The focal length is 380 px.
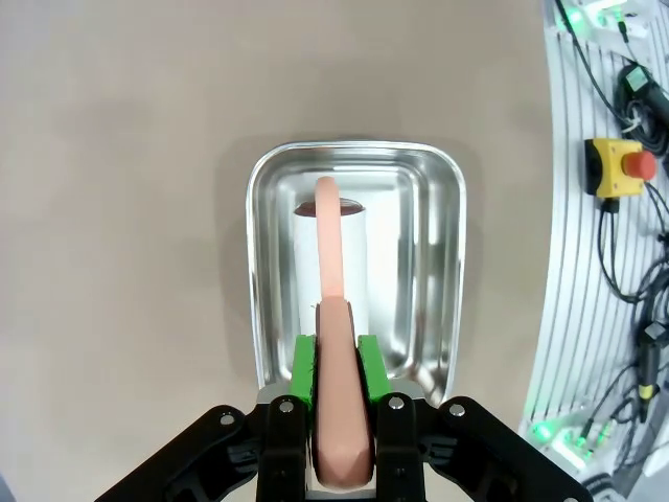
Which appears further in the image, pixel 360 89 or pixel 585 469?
pixel 585 469

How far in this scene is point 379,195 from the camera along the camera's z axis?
265 mm

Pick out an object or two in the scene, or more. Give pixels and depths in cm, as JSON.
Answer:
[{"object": "pinkish-tan handle", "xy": [337, 314], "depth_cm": 15.5}, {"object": "pan", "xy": [418, 261], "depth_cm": 27.2}]

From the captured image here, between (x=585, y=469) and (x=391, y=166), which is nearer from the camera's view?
(x=391, y=166)

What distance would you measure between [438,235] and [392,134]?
7.9 centimetres

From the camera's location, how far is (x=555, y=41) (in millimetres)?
405

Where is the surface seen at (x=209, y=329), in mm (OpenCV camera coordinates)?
(-92, 54, 267)

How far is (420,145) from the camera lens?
0.205 meters

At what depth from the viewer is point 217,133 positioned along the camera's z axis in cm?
24.2

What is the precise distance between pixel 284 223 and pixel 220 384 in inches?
5.36

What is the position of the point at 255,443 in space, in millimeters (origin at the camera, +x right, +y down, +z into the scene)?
(-22, 53, 97)

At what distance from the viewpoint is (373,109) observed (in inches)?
9.95

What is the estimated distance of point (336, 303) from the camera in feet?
0.528

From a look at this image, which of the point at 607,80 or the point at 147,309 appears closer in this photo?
the point at 147,309

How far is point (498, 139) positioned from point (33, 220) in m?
0.371

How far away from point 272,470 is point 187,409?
0.234 metres

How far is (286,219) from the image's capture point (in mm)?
253

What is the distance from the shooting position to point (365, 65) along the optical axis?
0.806ft
